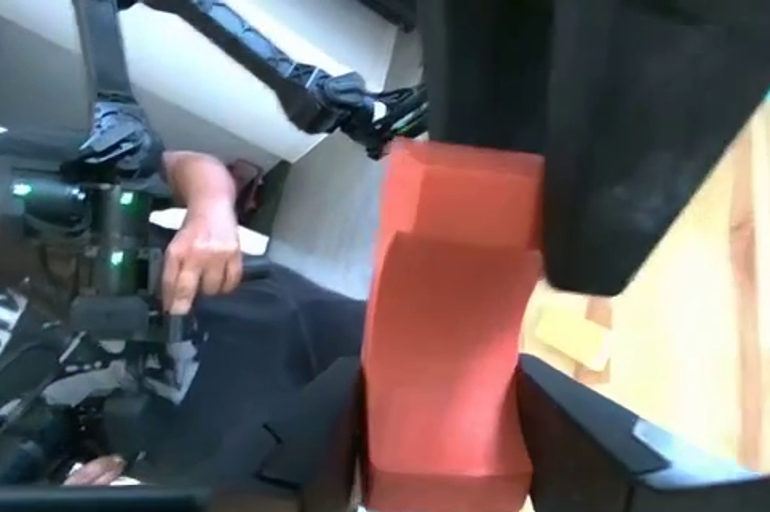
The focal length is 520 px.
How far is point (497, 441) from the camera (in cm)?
9.3
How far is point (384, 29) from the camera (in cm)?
314.8
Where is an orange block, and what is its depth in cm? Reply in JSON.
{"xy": [459, 262], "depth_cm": 8.3}
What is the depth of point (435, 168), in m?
0.072
